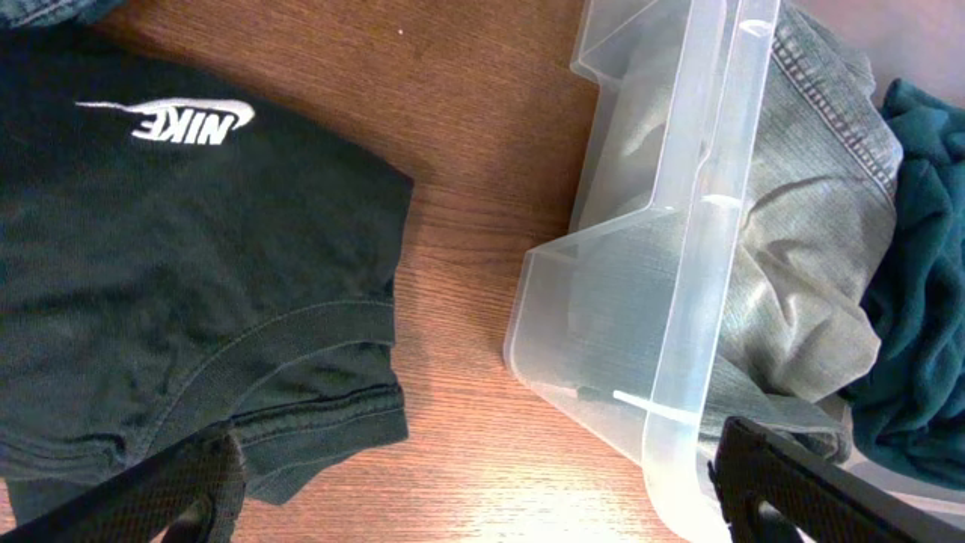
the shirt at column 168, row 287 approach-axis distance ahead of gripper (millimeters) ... 80
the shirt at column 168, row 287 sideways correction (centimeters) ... left 11.1
